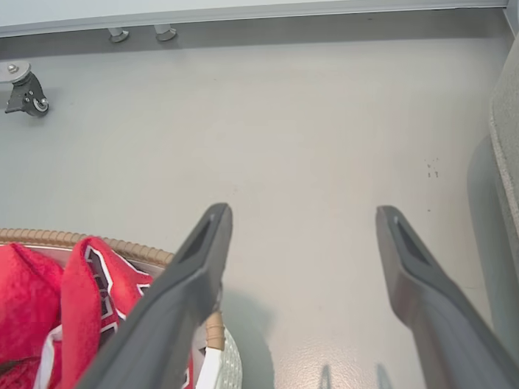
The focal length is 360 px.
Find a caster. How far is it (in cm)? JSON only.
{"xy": [26, 99], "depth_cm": 54.1}
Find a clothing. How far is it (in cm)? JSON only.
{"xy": [29, 312], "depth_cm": 24.6}
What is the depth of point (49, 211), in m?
0.47
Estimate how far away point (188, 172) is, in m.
0.48
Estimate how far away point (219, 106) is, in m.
0.54
